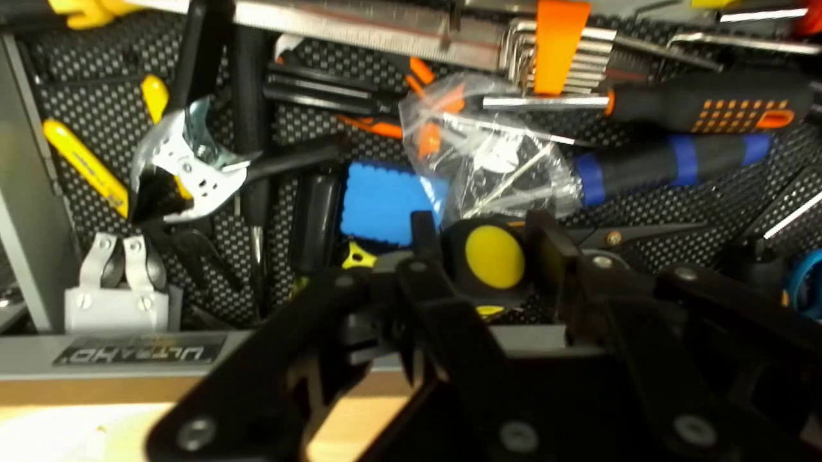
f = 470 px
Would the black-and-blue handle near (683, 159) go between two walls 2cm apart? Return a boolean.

False

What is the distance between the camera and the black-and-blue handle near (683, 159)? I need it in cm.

Approx. 27.8cm

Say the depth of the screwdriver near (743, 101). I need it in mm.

Approx. 260mm

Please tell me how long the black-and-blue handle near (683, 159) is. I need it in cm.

Approx. 11.4cm

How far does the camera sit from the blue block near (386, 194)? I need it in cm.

Approx. 29.7cm

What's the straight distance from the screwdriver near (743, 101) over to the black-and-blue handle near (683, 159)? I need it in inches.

Approx. 1.6in

